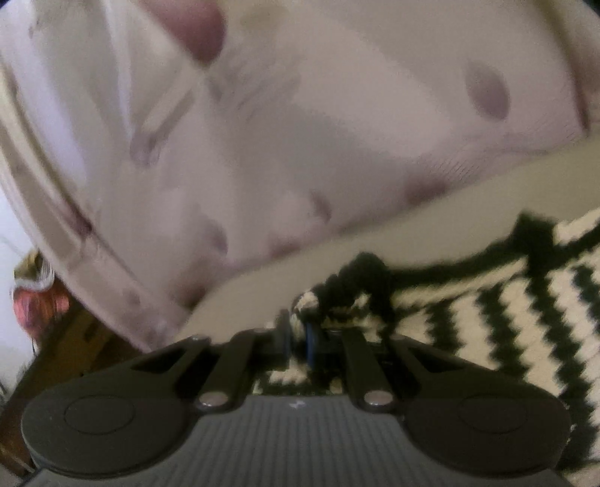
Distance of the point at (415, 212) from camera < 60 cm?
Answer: yes
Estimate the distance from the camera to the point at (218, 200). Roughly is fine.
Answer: 47 cm
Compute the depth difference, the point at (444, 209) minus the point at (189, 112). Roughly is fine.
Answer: -6 cm
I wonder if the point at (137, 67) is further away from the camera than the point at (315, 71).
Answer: yes
